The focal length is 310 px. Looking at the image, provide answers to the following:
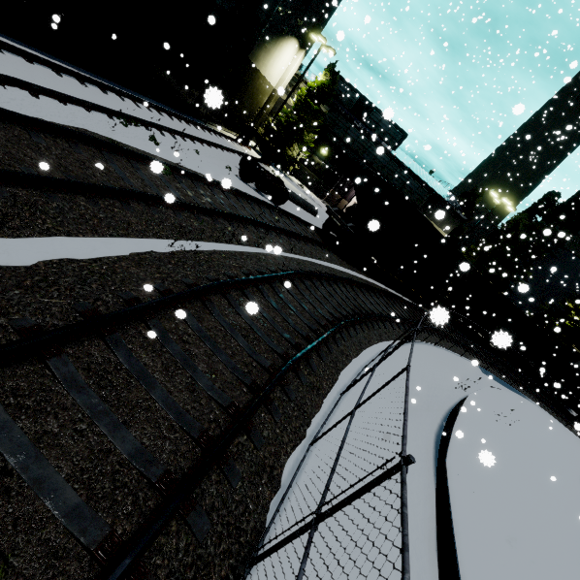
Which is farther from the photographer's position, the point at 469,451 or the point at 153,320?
the point at 469,451

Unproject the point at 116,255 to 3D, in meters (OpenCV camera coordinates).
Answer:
(-2.98, -0.59, 5.27)

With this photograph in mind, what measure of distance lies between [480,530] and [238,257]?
783 cm

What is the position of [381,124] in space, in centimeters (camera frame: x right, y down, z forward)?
(962, -1740, 3269)

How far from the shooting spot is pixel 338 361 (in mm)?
7733

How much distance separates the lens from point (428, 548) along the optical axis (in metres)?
5.17

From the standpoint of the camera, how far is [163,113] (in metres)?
14.9

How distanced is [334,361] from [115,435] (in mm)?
5296

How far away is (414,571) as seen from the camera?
14.8 ft

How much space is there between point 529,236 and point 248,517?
4228 centimetres

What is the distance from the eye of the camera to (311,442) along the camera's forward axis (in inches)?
193

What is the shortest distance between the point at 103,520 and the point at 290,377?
3594 millimetres

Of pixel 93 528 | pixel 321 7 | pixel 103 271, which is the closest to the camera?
pixel 93 528

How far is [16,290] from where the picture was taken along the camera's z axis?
3557mm

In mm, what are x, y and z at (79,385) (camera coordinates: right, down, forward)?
(-2205, 998, 3207)

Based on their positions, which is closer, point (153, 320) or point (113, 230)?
point (153, 320)

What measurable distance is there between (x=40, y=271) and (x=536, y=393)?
120ft

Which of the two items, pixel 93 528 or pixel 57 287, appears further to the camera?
pixel 57 287

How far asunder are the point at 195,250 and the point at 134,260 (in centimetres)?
139

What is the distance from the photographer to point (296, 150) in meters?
28.8

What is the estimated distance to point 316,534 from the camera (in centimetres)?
389

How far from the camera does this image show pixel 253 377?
5.09 m

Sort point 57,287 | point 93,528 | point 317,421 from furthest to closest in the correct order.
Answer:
point 317,421 > point 57,287 > point 93,528
